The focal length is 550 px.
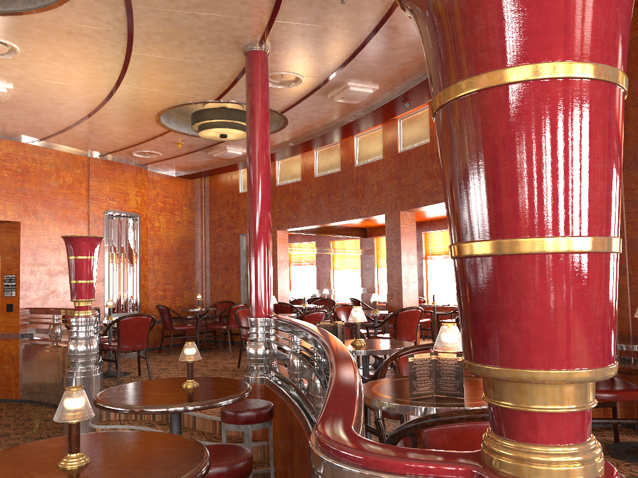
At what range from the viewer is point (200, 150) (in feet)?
27.9

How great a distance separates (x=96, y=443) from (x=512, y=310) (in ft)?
6.01

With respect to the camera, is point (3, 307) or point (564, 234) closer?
point (564, 234)

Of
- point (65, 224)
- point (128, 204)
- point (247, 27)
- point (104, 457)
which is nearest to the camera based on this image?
point (104, 457)

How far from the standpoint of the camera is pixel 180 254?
408 inches

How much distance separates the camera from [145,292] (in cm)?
947

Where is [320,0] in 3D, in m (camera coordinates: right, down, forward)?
(0.01, -1.81, 4.06)

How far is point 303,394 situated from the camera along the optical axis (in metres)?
3.40

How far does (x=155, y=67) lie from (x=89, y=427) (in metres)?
3.42

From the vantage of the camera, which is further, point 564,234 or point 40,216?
point 40,216

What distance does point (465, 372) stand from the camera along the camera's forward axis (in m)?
2.70

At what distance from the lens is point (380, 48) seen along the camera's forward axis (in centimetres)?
492

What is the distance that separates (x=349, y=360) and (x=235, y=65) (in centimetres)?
402

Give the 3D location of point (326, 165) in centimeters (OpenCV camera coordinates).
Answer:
(13, -130, 887)

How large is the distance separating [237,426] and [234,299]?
704cm

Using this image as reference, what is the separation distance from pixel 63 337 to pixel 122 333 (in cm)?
225

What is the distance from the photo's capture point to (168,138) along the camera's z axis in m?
7.81

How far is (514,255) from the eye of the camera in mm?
744

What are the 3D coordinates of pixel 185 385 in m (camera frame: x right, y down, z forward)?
(-0.76, 0.79, 3.16)

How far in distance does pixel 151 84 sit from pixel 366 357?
3742mm

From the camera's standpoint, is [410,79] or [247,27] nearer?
[247,27]

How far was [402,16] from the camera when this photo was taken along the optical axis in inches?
171

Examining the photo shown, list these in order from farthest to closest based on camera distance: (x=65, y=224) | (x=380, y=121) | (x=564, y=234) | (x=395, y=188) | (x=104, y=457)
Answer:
1. (x=65, y=224)
2. (x=395, y=188)
3. (x=380, y=121)
4. (x=104, y=457)
5. (x=564, y=234)
